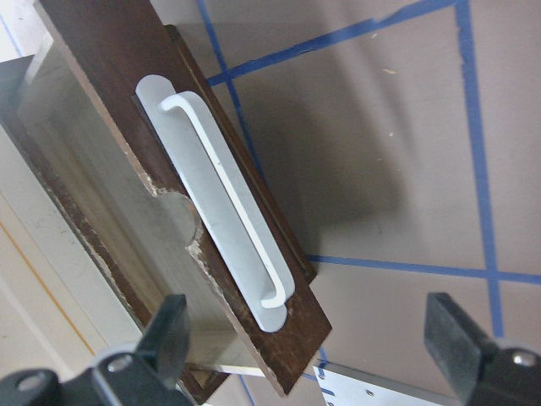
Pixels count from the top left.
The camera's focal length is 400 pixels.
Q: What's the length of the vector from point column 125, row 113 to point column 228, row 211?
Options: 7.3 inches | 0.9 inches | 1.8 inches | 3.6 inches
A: 3.6 inches
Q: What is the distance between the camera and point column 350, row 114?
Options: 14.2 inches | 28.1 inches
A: 14.2 inches
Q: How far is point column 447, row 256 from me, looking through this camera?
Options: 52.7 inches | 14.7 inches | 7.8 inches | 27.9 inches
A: 14.7 inches
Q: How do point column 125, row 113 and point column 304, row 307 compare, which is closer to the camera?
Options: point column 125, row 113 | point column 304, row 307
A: point column 125, row 113
